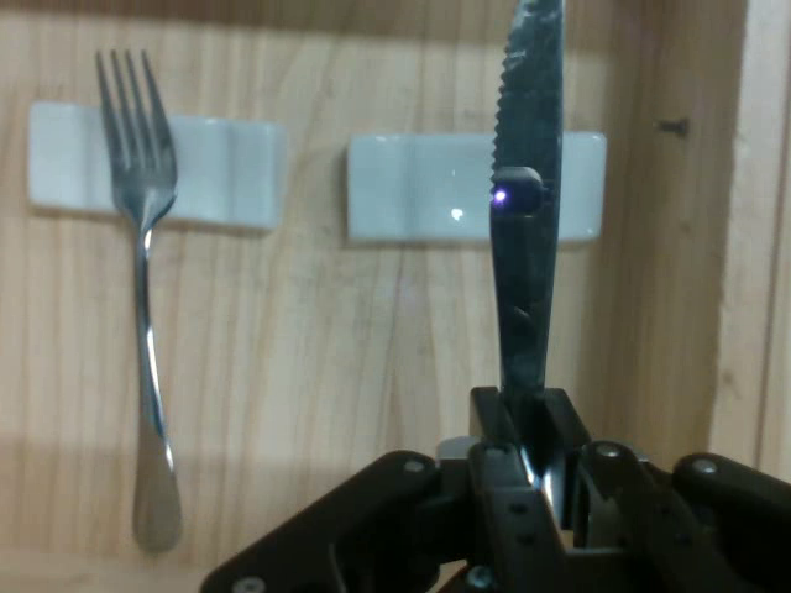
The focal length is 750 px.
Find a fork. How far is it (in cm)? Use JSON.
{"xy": [142, 309], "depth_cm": 33.4}
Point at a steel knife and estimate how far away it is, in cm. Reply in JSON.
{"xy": [530, 211], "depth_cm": 16.1}
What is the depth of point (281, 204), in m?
0.329
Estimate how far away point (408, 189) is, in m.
0.313
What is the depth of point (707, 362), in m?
0.248
